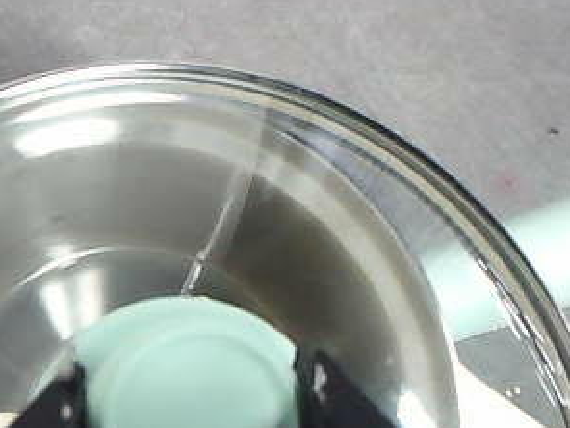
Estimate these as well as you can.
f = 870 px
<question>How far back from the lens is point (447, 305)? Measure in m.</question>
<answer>Close to 0.183 m.</answer>
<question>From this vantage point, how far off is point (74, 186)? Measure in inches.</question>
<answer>I'd say 7.1 in.</answer>
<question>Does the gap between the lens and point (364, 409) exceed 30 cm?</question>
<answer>no</answer>
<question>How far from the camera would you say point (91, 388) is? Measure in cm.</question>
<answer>11.1 cm, roughly.</answer>
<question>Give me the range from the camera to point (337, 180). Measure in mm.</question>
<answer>It's about 186 mm away.</answer>
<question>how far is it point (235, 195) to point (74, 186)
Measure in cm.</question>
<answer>It's about 3.4 cm.</answer>
